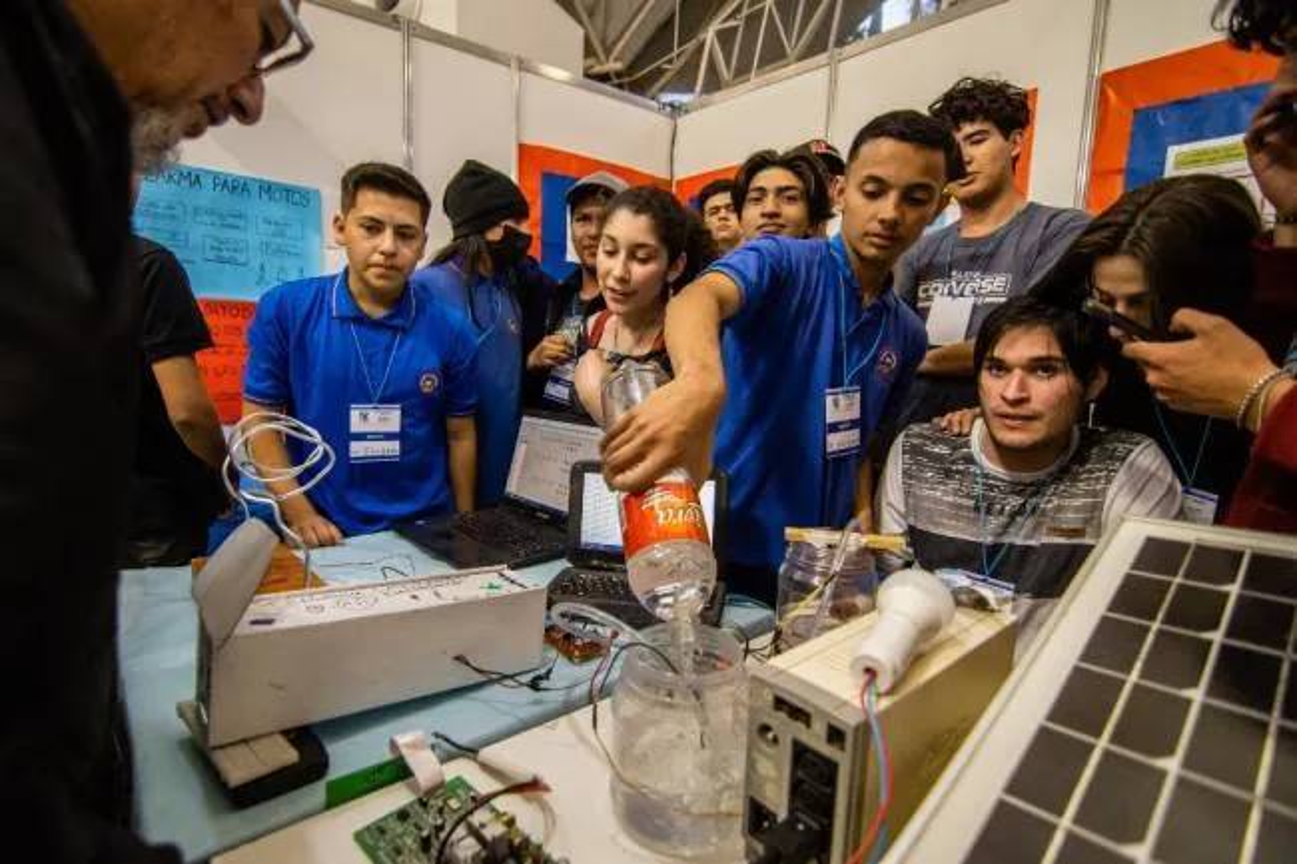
the laptop keyboard @ [617, 595] depth (from camera)	3.8 ft.
point [1090, 62]/the lanyard @ [843, 318] farther from lens	Point [1090, 62].
the electrical wire @ [274, 471] ↔ the laptop keyboard @ [617, 595] distance	1.8 ft.
straight-line distance the lanyard @ [843, 318] to point [1174, 146]	3.5 ft.
camera range to the electrical wire @ [274, 471]	3.8 ft.
3D distance between point [352, 455] and point [1090, 62]	6.3 ft.
depth of point [1174, 146]	5.7 ft.
depth at point [1100, 170]	6.1 ft.
